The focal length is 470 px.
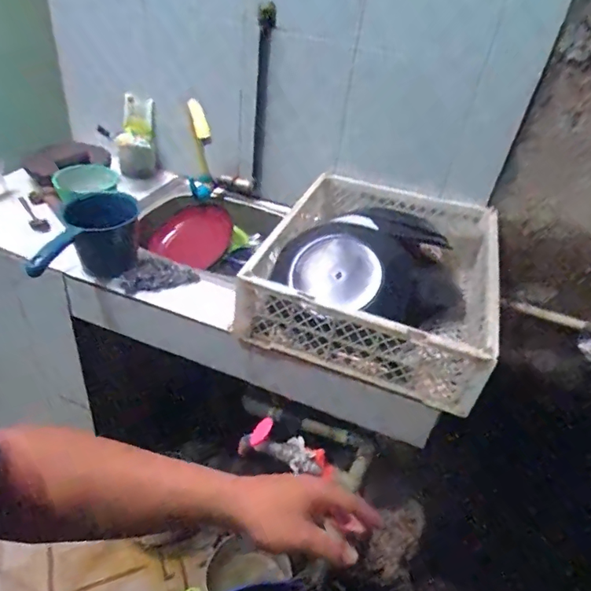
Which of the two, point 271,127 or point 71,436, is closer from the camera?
point 71,436

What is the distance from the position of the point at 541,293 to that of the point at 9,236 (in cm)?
126.7

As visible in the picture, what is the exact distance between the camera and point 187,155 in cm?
133.6

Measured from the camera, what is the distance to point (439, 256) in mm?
1074

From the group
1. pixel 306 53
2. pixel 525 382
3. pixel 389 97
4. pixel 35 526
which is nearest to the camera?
pixel 35 526

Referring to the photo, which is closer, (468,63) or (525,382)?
(468,63)

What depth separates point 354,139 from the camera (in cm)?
116.4

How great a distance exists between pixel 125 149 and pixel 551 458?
136.5 cm

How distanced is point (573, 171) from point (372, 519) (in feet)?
2.71

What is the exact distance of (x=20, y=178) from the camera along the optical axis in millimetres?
1173

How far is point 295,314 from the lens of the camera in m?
0.76

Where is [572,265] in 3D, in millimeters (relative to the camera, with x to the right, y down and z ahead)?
(621, -68, 1062)

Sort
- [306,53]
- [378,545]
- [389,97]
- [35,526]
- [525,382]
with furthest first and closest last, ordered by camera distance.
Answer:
[525,382] → [389,97] → [306,53] → [378,545] → [35,526]

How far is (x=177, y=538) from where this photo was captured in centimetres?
139.3

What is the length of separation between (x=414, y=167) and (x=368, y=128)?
175mm

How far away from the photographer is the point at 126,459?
1.400 feet

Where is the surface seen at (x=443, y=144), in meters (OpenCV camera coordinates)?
(0.373, -0.379, 1.187)

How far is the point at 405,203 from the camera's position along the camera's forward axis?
3.612 feet

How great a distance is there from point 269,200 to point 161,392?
575 mm

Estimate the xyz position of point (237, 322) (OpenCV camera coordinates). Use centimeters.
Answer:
(-10.1, 4.7, 82.3)

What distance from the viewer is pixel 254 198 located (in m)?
1.25

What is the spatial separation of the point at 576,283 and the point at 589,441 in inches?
15.92

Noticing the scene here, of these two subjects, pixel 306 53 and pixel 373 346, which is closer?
pixel 373 346
